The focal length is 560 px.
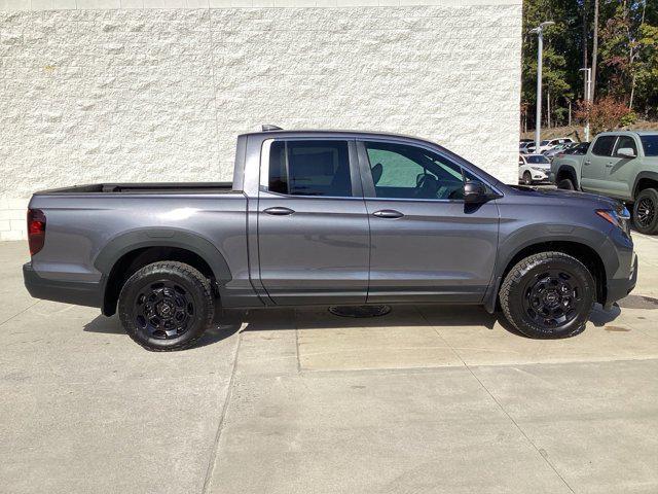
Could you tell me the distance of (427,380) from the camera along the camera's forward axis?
4148mm

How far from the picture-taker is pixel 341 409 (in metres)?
3.71

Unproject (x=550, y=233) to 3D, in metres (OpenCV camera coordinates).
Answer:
(1.89, -0.12, 4.74)

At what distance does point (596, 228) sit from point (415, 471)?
9.50ft

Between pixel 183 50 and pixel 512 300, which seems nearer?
pixel 512 300

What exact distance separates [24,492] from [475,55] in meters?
9.93

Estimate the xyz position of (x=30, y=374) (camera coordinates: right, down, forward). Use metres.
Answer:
(-2.36, 1.01, 4.39)

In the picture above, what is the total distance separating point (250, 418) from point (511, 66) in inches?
357

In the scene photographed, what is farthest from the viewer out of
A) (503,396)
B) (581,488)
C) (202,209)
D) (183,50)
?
(183,50)

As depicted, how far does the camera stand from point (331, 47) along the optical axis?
10273 mm

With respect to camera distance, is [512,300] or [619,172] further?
[619,172]

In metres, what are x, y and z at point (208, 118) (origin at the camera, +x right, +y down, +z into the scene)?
(-2.25, -2.39, 10.36)

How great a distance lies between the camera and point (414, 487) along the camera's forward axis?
9.38ft

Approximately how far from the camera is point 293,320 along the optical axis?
221 inches

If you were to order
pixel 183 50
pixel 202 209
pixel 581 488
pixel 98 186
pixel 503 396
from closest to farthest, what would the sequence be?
pixel 581 488 < pixel 503 396 < pixel 202 209 < pixel 98 186 < pixel 183 50

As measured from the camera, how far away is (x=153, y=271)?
4637 mm

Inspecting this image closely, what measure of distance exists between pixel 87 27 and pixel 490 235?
8.72 m

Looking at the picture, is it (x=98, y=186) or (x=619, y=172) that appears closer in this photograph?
(x=98, y=186)

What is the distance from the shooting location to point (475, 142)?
35.0 ft

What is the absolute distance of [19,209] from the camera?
34.6ft

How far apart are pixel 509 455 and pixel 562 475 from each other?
297 mm

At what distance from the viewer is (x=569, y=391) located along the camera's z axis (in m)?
3.91

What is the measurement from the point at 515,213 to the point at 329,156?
1665mm
